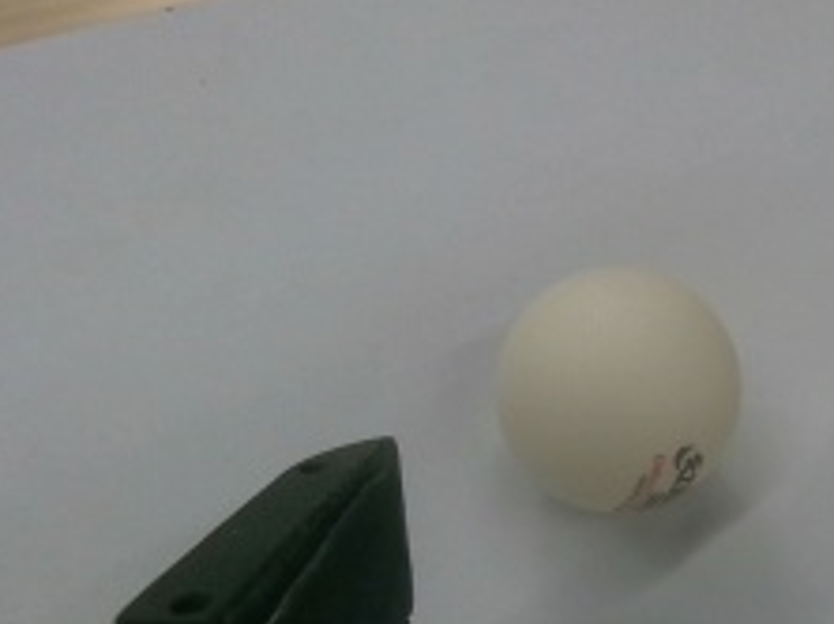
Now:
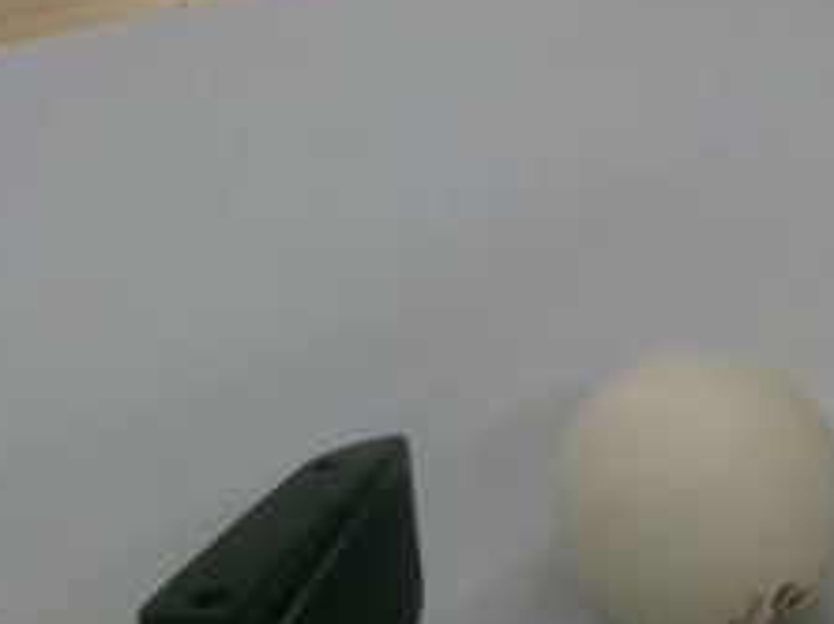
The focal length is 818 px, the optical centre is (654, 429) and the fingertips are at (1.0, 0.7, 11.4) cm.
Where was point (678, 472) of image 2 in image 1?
[594, 358]
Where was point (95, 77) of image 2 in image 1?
[90, 74]
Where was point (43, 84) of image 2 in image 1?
[42, 82]
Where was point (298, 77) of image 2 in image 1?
[281, 71]
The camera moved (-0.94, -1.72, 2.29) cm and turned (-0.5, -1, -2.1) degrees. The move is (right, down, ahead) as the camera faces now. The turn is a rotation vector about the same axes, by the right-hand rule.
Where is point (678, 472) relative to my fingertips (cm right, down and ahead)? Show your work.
In image 1: (594, 358)
Lens distortion: small
Without the rotation = (594, 358) rotated by (0.5, 1, 2.1) degrees = (611, 349)
Shift in y = 349 − 472 = -123 px
Pixels from centre = 349 − 429 = -80 px
Depth = (focal length × move down − pixels from centre × move ahead) / shift = (818 × (-1.72) − (-80) × 2.29) / (-123) = (-1406.96 − (-183.2)) / (-123) = -1223.76 / (-123) = 9.9 cm
Right of the camera = (x − centre x) × depth / focal length = (678 − 654) × 9.9 / 818 = 0.3 cm
Down from the camera = (y − centre y) × depth / focal length = (472 − 429) × 9.9 / 818 = 0.5 cm
Offset = (right, down, depth) − fingertips = (0.3, 0.5, 9.9) − (1.0, 0.7, 11.4) = (-0.7, -0.2, -1.5) cm
Between the fingers? yes
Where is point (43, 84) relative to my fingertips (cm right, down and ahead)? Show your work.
In image 1: (42, 82)
Lens distortion: small
Without the rotation = (42, 82) rotated by (0.5, 1, 2.1) degrees = (75, 56)
Shift in x = 75 − 43 = 32 px
Pixels from centre = 75 − 654 = -579 px
Depth = (focal length × move right − pixels from centre × move ahead) / shift = (818 × (-0.94) − (-579) × 2.29) / 32 = (-768.92 − (-1325.91)) / 32 = 556.99 / 32 = 17.4 cm
Right of the camera ≈ -13.1 cm
Down from the camera ≈ -7.5 cm
Offset = (right, down, depth) − fingertips = (-13.1, -7.5, 17.4) − (1.0, 0.7, 11.4) = (-14.1, -8.2, 6.0) cm
Between the fingers? no
